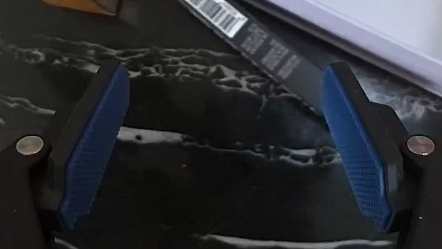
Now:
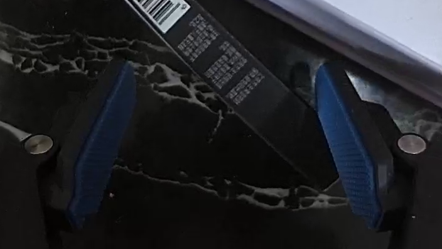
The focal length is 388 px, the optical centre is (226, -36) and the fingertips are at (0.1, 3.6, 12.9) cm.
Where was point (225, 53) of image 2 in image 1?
[273, 47]
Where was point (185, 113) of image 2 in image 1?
[238, 98]
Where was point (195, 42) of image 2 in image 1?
[253, 41]
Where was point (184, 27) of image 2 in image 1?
[244, 32]
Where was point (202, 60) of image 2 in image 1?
[258, 52]
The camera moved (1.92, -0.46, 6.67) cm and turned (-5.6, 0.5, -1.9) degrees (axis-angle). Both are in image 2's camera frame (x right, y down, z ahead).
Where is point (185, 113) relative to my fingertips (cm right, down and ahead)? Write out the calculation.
In image 1: (238, 98)
Lens distortion: small
Corrected for the turn = (238, 98) rotated by (5.6, -0.5, 1.9) degrees = (231, 57)
Parallax in y = 57 - 113 = -56 px
Pixels from centre = 57 - (-36) = 93 px
Depth = (focal length · move down - pixels from centre · move ahead) / parallax = (388 · (-0.46) - 93 · 6.67) / (-56) = (-178.48 - 620.31) / (-56) = -798.79 / (-56) = 14.3 cm
Right of the camera ≈ -1.6 cm
Down from the camera ≈ 5.7 cm
Offset = (right, down, depth) - fingertips = (-1.6, 5.7, 14.3) - (0.1, 3.6, 12.9) = (-1.7, 2.1, 1.4) cm
Would the fingertips close on that exact spot? no
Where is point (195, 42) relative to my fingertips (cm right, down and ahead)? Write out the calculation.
In image 1: (253, 41)
Lens distortion: small
Corrected for the turn = (253, 41) rotated by (5.6, -0.5, 1.9) degrees = (247, 3)
Parallax in x = 247 - 195 = 52 px
Pixels from centre = 247 - 226 = 21 px
Depth = (focal length · move right - pixels from centre · move ahead) / parallax = (388 · 1.92 - 21 · 6.67) / 52 = (744.96 - 140.07) / 52 = 604.89 / 52 = 11.6 cm
Right of the camera = (x - centre x) · depth / focal length = (195 - 226) · 11.6 / 388 = -0.9 cm
Down from the camera = (y - centre y) · depth / focal length = (42 - (-36)) · 11.6 / 388 = 2.3 cm
Offset = (right, down, depth) - fingertips = (-0.9, 2.3, 11.6) - (0.1, 3.6, 12.9) = (-1.0, -1.3, -1.3) cm
Would the fingertips close on that exact spot? maybe
